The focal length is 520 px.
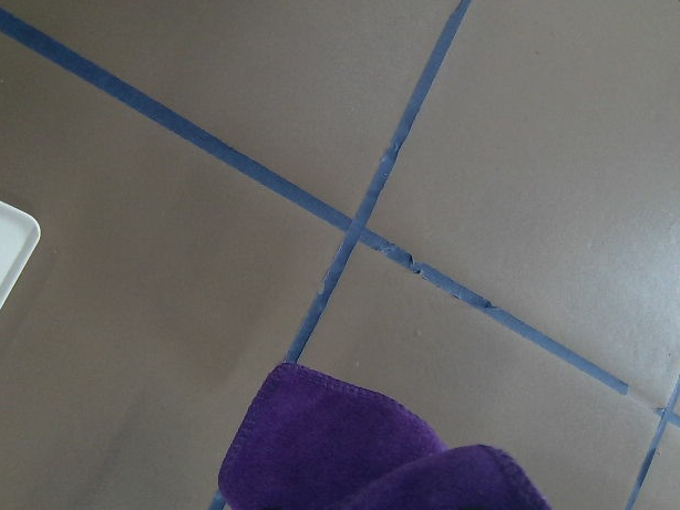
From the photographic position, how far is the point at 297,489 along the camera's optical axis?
22.3cm

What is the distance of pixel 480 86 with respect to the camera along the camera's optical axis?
1.211 ft

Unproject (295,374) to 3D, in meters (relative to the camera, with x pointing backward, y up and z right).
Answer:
(-0.264, -0.061, -0.023)

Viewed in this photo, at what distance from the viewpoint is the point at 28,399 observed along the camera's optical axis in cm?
26.5

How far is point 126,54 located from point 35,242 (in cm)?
10.8

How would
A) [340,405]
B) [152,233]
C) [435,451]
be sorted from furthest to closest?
1. [152,233]
2. [340,405]
3. [435,451]

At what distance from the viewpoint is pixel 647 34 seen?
440 millimetres

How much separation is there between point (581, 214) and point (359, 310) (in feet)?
0.707

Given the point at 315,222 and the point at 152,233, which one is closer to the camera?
the point at 152,233

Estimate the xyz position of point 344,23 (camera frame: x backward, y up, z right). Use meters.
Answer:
(-0.319, 0.143, 0.003)

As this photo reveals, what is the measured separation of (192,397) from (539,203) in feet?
0.960

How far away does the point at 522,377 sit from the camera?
1.368 ft

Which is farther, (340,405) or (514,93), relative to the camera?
(514,93)

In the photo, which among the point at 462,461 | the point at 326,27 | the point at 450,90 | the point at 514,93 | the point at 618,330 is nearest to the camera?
the point at 462,461

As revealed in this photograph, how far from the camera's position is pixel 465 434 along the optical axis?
397 millimetres

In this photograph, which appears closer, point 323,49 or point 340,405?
point 340,405

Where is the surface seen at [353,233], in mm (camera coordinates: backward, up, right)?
(-337, 14, 9)

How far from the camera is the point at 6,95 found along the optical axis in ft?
0.812

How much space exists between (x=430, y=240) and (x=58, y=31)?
0.253 m

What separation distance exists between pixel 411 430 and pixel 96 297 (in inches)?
6.98

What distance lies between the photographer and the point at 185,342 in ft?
0.976

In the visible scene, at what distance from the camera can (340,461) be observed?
0.740 feet

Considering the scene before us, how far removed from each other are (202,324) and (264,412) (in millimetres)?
74
